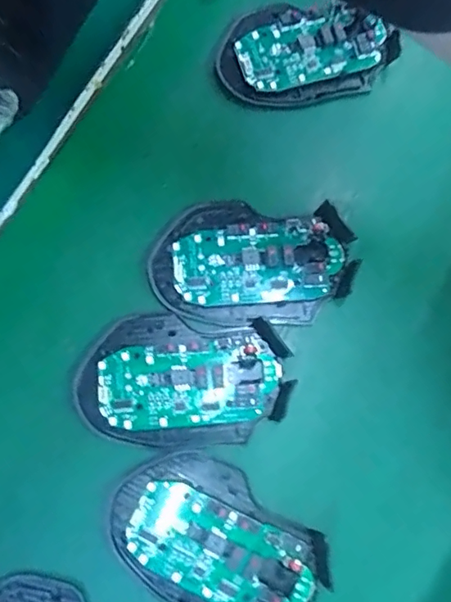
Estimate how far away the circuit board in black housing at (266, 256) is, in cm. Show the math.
Edges: (147, 264), (359, 264)
True size ≈ 12.3 cm
Size in the image = 359 - 147 = 212 px
Focal length ≈ 500 px
Distance = focal length * true size / size in the image = 500 * 12.3 / 212 = 29.0 cm
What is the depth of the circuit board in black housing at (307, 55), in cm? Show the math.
Edges: (214, 62), (401, 50)
True size ≈ 12.1 cm
Size in the image = sqrt((401 - 214)^2 + (62 - 50)^2) = 187 px
Distance = focal length * true size / size in the image = 500 * 12.1 / 187 = 32.4 cm
